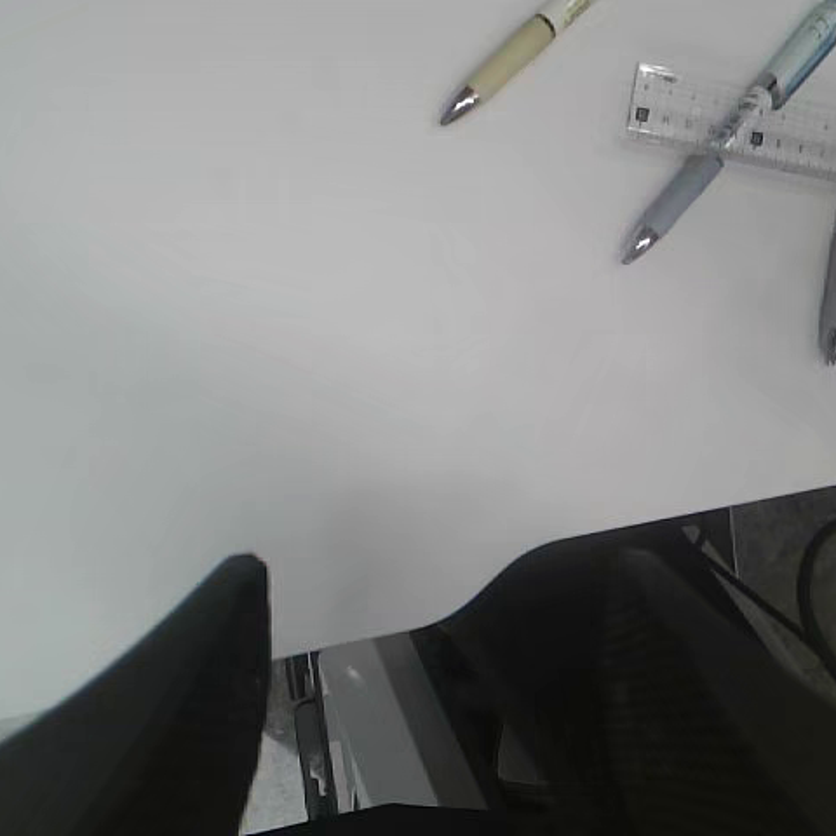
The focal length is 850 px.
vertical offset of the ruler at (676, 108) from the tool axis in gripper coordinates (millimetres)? up: 55
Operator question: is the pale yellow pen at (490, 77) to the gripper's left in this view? no
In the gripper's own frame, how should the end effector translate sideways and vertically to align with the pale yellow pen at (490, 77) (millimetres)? right: 21, up: 67
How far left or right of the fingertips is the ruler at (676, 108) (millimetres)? right: 99
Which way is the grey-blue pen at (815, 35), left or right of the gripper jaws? right
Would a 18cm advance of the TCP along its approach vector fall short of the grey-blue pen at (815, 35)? yes
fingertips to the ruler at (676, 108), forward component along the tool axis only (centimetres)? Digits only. 26.8
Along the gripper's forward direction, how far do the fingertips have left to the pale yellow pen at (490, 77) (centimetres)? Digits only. 24.7
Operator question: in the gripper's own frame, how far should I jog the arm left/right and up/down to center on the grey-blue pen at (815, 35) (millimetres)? right: 156, up: 82
